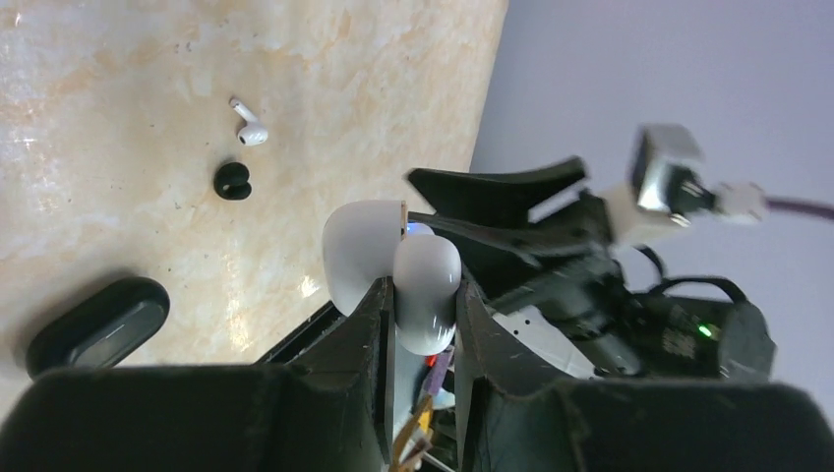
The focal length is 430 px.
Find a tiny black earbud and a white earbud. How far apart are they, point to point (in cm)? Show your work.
Tiny black earbud: at (233, 187), depth ≈ 27.7 cm
White earbud: at (253, 133), depth ≈ 27.8 cm
Gap across the image ≈ 3.8 cm
Depth gap = 27.8 − 27.7 = 0.1 cm
Distance = √(gap across the image² + depth gap²) = √(3.8² + 0.1²) = 3.8 cm
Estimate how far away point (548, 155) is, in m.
0.77
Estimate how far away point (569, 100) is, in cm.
72.1
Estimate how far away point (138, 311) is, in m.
0.22
